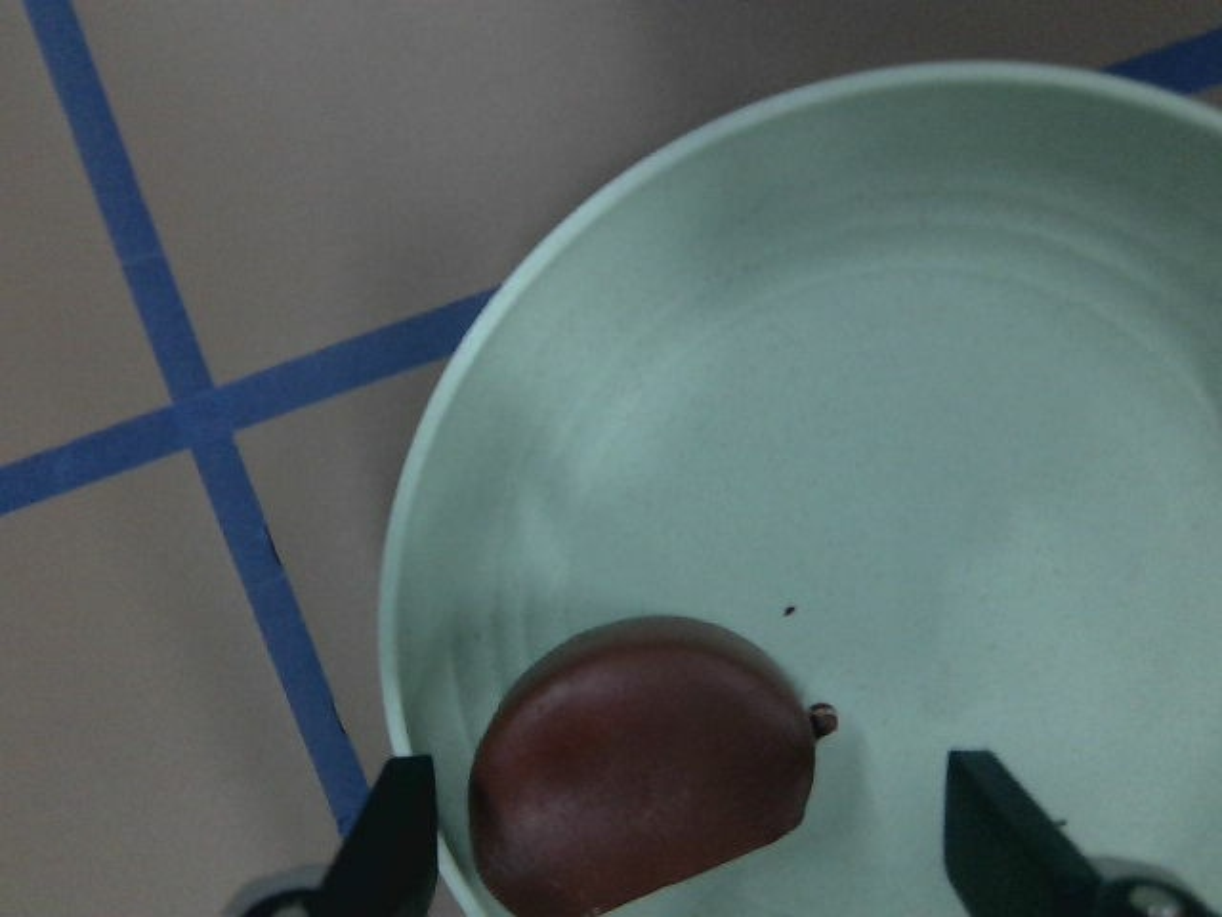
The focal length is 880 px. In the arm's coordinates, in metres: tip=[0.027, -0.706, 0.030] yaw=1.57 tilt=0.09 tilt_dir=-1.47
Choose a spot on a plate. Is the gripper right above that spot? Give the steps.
Plate: at (863, 363)
Going straight down, the gripper lands at: (684, 778)
Gap right in the image ≈ 0.034 m
Gap up in the image ≈ 0.074 m
Image right, in the arm's axes = (cos(yaw), sin(yaw)) = (cos(1.57), sin(1.57)) = (0.001, 1.000)
Image up, in the arm's axes = (-sin(yaw), cos(yaw)) = (-1.000, 0.001)
Move = gap right × image right + gap up × image up = 0.034 × (0.001, 1.000) + 0.074 × (-1.000, 0.001) = (-0.074, 0.034) m
New position = tip + move = (0.027, -0.706) + (-0.074, 0.034) = (-0.047, -0.672) m
Distance to move = √((-0.074)² + 0.034²) = 0.081 m
Lined up (within 0.02 m)? 0.081 ≥ 0.02, so no
